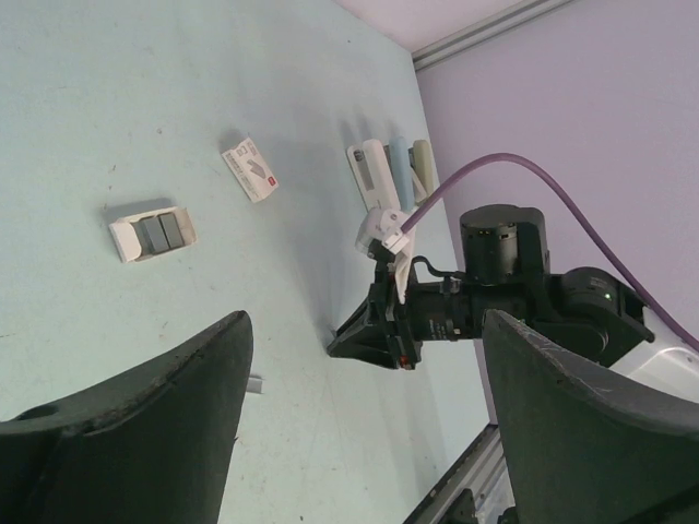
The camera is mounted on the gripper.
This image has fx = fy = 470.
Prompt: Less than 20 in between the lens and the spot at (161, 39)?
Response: yes

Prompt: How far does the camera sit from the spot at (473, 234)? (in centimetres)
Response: 38.7 cm

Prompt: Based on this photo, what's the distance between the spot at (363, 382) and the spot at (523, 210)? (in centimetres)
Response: 28.2 cm

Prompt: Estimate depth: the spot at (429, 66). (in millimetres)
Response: 903 mm

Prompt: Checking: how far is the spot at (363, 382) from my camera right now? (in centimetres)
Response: 55.5 cm

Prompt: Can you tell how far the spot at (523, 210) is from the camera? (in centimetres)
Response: 38.8 cm

